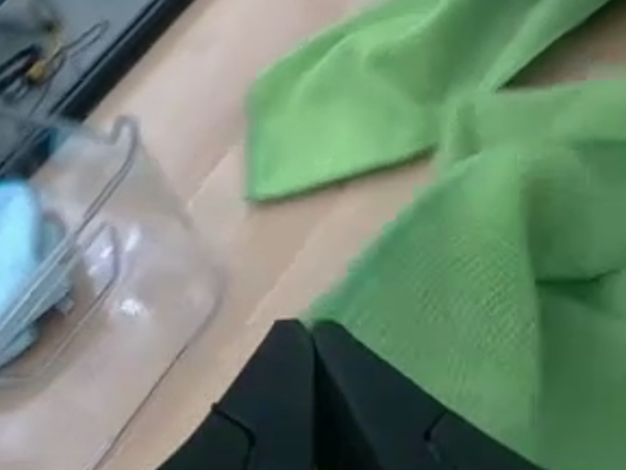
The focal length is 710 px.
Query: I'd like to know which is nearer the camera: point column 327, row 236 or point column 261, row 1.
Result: Point column 327, row 236
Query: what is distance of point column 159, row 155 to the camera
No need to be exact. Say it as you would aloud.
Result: Four hundred sixty-four millimetres
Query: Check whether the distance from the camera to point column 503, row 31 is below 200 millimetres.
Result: No
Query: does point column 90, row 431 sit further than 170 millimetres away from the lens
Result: Yes
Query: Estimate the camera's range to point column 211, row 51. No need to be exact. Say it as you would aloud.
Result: Five hundred nineteen millimetres
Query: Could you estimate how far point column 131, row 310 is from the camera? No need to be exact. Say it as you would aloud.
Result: Three hundred seventy-nine millimetres
